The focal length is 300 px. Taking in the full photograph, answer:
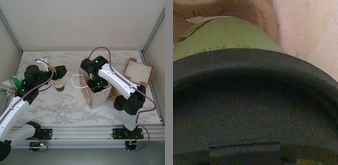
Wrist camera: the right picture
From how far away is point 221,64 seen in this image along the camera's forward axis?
78 millimetres

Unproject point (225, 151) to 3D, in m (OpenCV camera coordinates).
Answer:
(-0.006, 0.015, 0.065)

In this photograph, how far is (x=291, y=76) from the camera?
8.0 centimetres

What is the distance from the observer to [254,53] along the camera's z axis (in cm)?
8.2

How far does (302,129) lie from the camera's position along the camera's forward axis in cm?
7.4

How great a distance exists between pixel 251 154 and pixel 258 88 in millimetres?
21

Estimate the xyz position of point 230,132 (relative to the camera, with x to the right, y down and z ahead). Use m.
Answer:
(-0.006, 0.011, 0.069)

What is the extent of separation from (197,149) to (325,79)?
4.0 cm

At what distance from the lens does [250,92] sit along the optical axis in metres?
0.080

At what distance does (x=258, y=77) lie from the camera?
81 mm

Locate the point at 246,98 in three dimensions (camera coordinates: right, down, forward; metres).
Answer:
(-0.002, 0.004, 0.078)

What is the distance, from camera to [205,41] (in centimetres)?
12.1

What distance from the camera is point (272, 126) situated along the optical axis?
0.234 feet

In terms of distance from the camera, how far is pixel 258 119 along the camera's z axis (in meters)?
0.073
